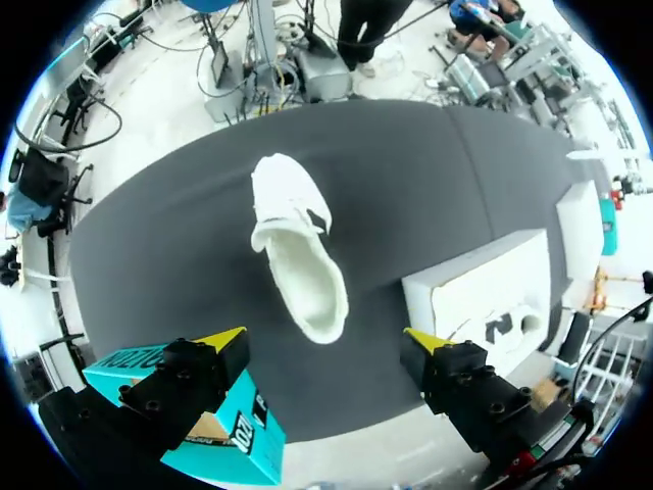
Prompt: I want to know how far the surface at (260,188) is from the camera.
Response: Approximately 0.277 m

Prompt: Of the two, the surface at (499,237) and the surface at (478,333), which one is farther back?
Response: The surface at (499,237)

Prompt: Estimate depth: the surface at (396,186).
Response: Approximately 0.374 m

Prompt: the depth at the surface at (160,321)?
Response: Approximately 0.336 m

